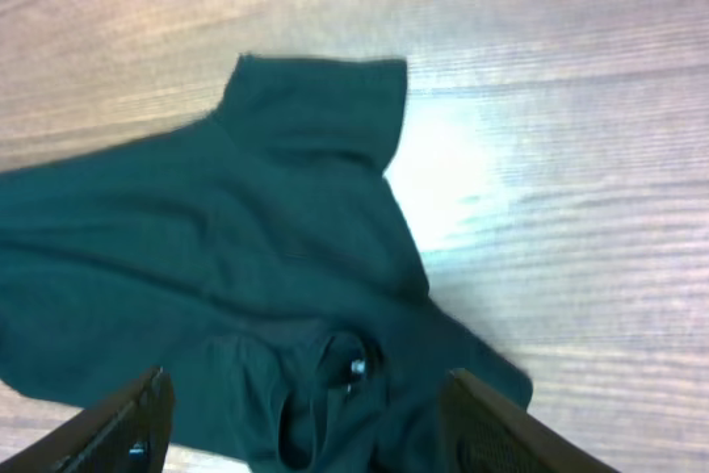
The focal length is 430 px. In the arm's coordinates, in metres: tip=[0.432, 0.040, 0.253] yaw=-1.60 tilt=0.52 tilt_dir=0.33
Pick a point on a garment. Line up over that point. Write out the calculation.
Garment: pixel (197, 250)
Going straight down, the gripper lands at: (367, 296)
Error right in the picture ≈ -0.152 m
Error up in the picture ≈ 0.037 m
Picture right, in the arm's axes = (cos(yaw), sin(yaw)) = (cos(-1.60), sin(-1.60)) = (-0.029, -1.000)
Picture up, in the arm's axes = (-sin(yaw), cos(yaw)) = (1.000, -0.029)
Move = error right × picture right + error up × picture up = -0.152 × (-0.029, -1.000) + 0.037 × (1.000, -0.029) = (0.041, 0.151) m
Target = tip + move = (0.432, 0.040) + (0.041, 0.151) = (0.473, 0.191) m
Length of the move = √(0.041² + 0.151²) = 0.156 m
Lined up to begin with (within 0.02 m)? 0.156 ≥ 0.02, so no
